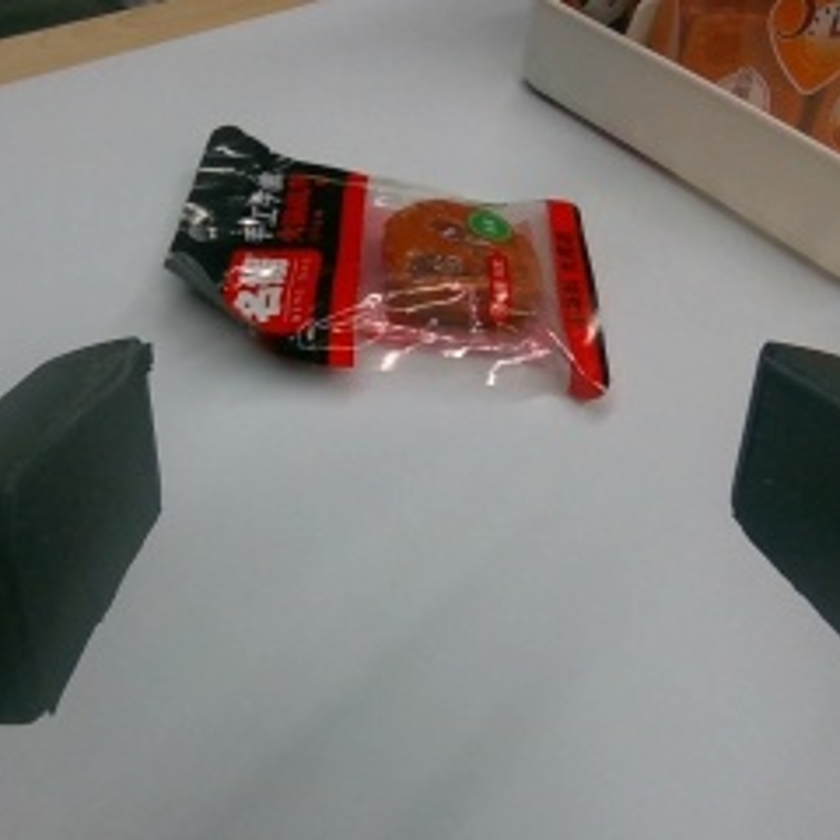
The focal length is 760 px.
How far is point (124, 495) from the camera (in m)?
0.089
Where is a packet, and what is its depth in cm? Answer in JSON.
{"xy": [376, 271], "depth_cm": 27.1}
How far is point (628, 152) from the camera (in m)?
0.379
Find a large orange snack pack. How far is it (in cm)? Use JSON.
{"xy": [834, 61], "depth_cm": 34.0}
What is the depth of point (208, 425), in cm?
23.7
